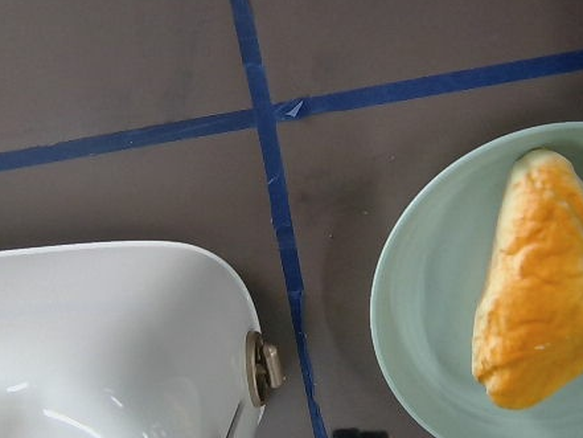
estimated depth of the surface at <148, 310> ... 25.1 centimetres
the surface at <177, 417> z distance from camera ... 22.3 centimetres
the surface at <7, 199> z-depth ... 35.6 centimetres
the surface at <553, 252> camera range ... 29.0 centimetres
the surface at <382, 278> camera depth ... 32.3 centimetres
